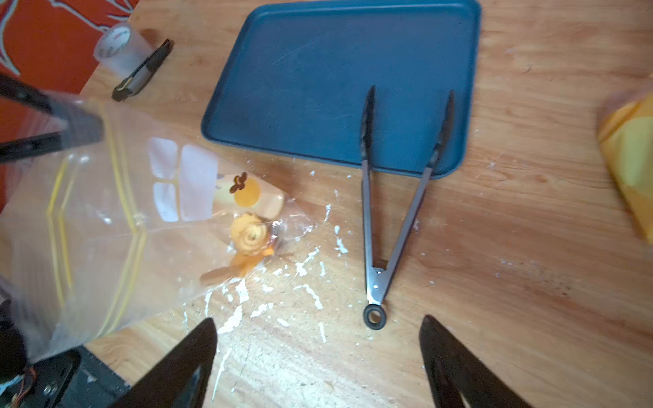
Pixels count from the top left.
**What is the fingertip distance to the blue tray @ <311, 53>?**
0.388 m

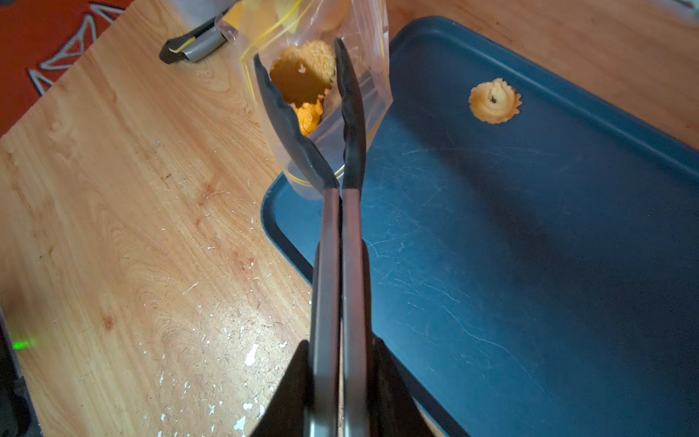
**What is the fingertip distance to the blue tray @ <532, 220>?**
0.196 m

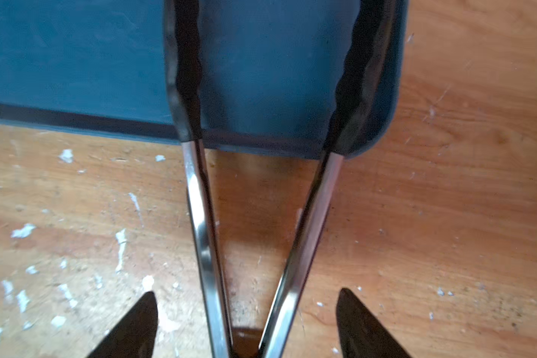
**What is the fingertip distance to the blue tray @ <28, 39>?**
0.166 m

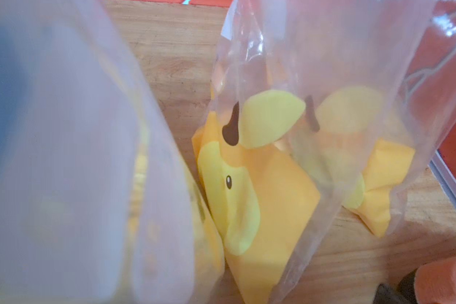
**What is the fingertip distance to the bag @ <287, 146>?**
0.057 m

